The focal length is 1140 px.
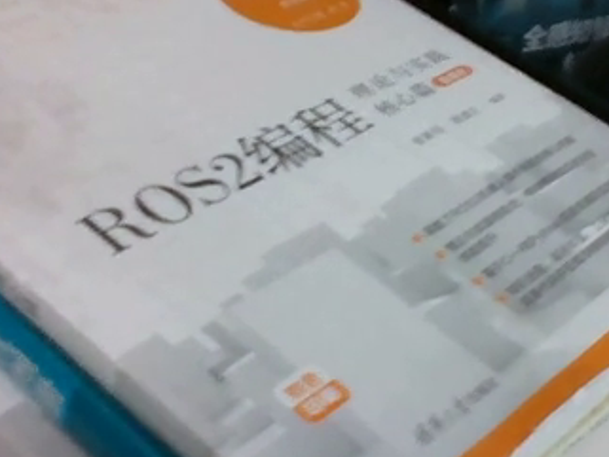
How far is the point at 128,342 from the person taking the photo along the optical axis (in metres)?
0.275

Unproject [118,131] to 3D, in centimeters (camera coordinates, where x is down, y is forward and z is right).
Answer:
(-2.8, 33.7, -5.3)

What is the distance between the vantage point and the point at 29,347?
0.287m

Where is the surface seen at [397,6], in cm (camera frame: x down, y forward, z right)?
(-7.8, 41.0, 3.3)

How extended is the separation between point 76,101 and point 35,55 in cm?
2.7

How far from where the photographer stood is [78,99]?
0.346 metres

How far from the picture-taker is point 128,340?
27.5cm

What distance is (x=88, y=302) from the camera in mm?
284

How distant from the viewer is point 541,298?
0.304m

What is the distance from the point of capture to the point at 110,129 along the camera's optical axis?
1.103ft

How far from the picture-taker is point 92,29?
376 mm

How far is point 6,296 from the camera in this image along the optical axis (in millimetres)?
295

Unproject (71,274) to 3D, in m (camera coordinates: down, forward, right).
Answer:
(0.012, 0.291, -0.058)
